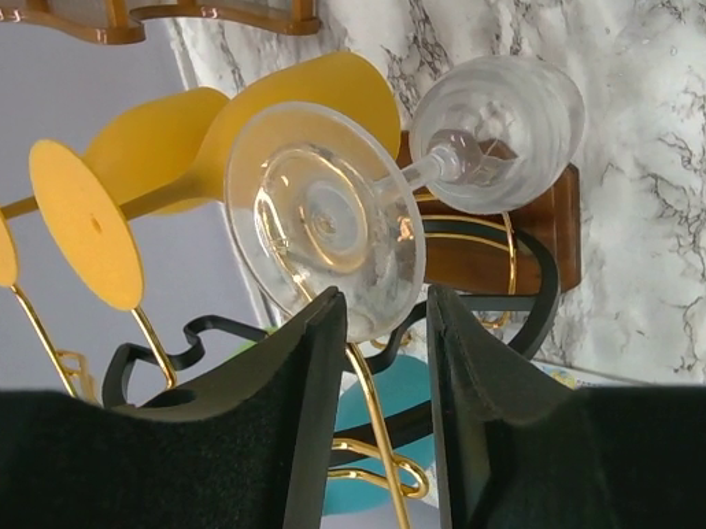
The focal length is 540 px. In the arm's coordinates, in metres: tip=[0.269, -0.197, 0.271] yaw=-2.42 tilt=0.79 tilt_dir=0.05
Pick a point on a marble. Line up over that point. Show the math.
Marble: pixel (691, 11)
Spot straight below the gripper: (409, 284)
Gap right in the image: about 0.011 m
Gap up in the image: about 0.068 m
Image right, in the arm's axes = (cos(yaw), sin(yaw)) = (cos(-2.42), sin(-2.42)) = (-0.751, -0.661)
Image up, in the arm's axes = (-sin(yaw), cos(yaw)) = (0.661, -0.751)
Move = gap right * image right + gap up * image up = 0.011 * (-0.751, -0.661) + 0.068 * (0.661, -0.751) = (0.037, -0.058) m
Goal = tip + move = (0.269, -0.197) + (0.037, -0.058) = (0.306, -0.255) m
Distance to move = sqrt(0.037^2 + (-0.058)^2) = 0.069 m
Lined up to begin with (within 0.02 m)? 0.069 >= 0.02, so no
